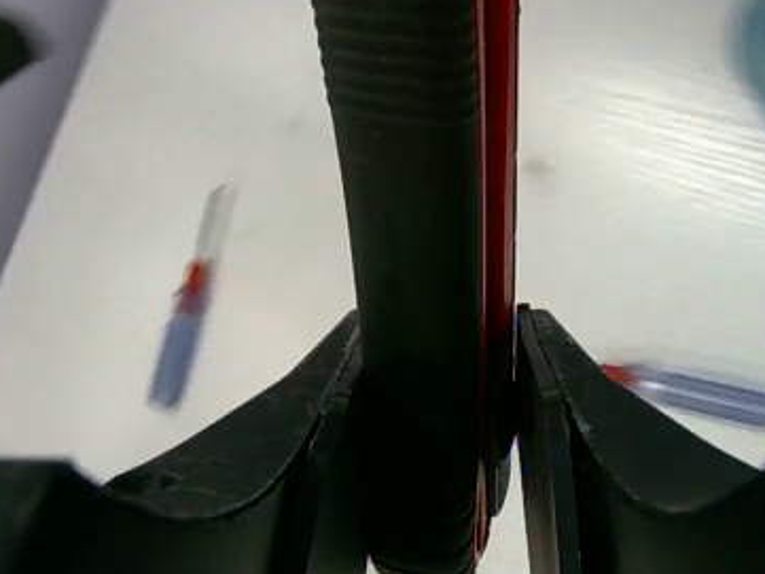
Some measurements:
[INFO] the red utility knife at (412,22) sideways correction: left by 0.3 centimetres
